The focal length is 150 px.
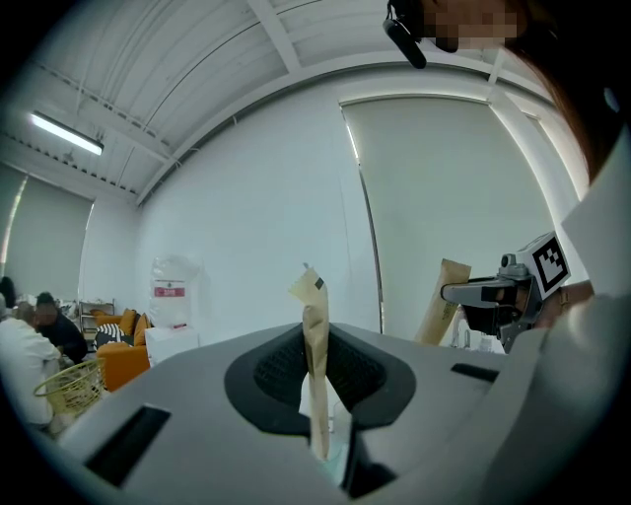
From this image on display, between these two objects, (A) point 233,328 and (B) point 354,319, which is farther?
(A) point 233,328

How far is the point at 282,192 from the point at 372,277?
2.130 ft

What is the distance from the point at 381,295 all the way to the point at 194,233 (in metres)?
1.437

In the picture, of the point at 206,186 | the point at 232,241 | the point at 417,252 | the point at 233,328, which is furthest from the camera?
the point at 206,186

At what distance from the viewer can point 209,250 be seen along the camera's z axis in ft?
3.069

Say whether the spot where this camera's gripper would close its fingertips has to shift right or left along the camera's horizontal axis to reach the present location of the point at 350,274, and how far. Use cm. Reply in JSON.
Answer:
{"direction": "right", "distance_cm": 13.5}

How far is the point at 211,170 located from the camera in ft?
3.904

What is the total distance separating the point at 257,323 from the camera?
69.7 cm

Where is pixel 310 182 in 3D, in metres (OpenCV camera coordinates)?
(-0.032, -0.368, 0.758)

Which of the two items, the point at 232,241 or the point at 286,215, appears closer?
the point at 286,215

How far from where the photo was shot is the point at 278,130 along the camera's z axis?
96.6cm

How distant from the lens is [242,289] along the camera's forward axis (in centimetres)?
76.9

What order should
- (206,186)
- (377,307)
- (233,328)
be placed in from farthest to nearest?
(206,186) > (233,328) > (377,307)

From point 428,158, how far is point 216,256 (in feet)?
4.942

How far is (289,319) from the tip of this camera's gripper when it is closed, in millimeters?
610

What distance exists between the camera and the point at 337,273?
620 mm

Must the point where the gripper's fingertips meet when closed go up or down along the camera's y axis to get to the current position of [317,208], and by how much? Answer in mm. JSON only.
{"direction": "up", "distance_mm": 263}

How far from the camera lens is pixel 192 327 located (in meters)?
0.866

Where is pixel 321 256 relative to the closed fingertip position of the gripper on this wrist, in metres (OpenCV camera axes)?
(0.018, -0.029, 0.547)

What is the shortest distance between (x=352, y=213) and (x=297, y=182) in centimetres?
36.8

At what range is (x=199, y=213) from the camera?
1088 millimetres

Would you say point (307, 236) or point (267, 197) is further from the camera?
point (267, 197)

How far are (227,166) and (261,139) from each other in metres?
0.383

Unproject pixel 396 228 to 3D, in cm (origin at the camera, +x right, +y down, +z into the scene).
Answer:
(40.3, -11.5, 68.6)

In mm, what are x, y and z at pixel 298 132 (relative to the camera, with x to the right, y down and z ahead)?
(-126, -841, 886)

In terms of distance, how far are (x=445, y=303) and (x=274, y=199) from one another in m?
0.857

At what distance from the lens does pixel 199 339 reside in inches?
32.75
